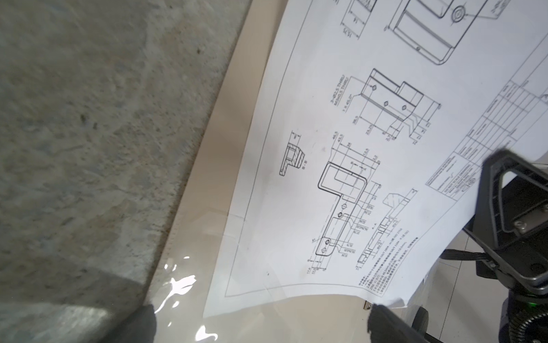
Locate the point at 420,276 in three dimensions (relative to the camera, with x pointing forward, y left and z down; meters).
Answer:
(0.235, -0.149, 0.101)

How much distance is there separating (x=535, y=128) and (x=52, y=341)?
301mm

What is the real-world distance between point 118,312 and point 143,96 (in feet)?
0.253

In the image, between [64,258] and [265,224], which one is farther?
[265,224]

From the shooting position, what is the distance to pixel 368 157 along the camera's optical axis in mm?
153

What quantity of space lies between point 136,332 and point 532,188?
0.297 meters

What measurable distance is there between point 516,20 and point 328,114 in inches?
4.64

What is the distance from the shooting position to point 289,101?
0.122 meters

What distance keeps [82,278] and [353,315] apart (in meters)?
0.273

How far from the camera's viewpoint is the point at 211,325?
11.7 cm

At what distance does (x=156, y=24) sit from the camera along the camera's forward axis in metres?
0.081

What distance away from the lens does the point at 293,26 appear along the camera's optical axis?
4.48 inches

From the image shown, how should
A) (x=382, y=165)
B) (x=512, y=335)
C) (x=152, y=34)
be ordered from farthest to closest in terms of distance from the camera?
(x=512, y=335) > (x=382, y=165) > (x=152, y=34)

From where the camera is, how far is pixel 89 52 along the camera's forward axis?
68 mm

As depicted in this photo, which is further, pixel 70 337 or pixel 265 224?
pixel 265 224

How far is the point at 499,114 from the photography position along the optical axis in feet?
0.561

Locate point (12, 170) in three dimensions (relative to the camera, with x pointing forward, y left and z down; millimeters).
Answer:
(59, 72, 0)

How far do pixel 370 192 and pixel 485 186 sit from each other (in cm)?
10.9

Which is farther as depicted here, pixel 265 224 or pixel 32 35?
pixel 265 224

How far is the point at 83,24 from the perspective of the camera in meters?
0.067

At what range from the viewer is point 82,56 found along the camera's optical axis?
0.222 ft

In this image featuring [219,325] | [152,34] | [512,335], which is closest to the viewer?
[152,34]

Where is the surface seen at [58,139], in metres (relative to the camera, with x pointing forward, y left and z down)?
(0.066, 0.064, -0.009)
